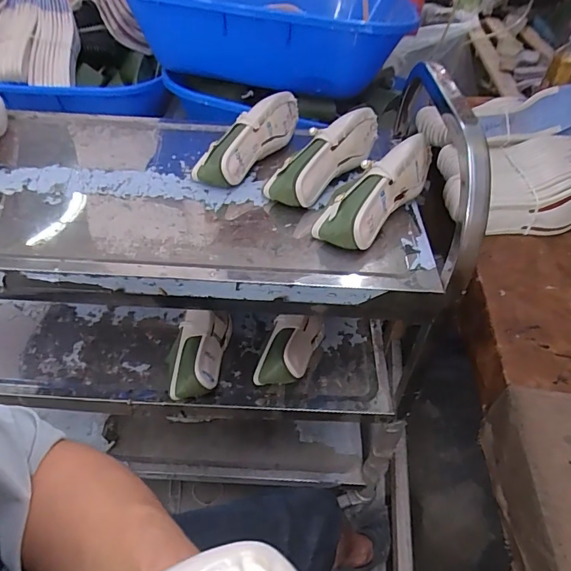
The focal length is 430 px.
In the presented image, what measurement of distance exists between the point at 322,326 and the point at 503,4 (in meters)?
1.48

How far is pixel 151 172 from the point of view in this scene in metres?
0.72

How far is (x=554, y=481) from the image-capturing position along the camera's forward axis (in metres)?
0.39

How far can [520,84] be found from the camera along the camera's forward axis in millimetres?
1094

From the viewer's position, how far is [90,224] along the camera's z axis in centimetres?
60.1

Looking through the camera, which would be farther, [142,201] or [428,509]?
[428,509]

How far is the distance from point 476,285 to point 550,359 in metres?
0.14

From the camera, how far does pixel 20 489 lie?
27.6cm

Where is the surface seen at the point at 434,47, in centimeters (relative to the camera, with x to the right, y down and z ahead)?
(50.2, -80.4, 146.9)

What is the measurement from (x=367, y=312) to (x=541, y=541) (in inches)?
10.91

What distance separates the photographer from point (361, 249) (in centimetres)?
55.1

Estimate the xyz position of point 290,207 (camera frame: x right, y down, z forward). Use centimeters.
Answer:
(0.7, -11.3, 63.3)

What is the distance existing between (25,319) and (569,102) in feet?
3.40

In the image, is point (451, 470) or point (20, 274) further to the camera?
point (451, 470)

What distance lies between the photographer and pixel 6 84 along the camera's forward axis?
0.97 meters

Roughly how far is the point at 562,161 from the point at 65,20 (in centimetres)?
107.2

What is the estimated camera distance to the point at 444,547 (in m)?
0.96

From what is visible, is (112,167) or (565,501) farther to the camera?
(112,167)

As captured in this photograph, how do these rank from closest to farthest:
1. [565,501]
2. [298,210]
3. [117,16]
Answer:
[565,501] → [298,210] → [117,16]

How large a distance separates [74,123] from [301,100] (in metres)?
0.45

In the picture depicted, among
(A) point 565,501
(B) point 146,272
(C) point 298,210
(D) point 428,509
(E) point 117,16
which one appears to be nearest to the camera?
(A) point 565,501

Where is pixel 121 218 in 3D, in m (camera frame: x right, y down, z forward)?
(-0.233, -0.095, 0.615)

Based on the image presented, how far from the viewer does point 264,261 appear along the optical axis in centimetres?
54.6
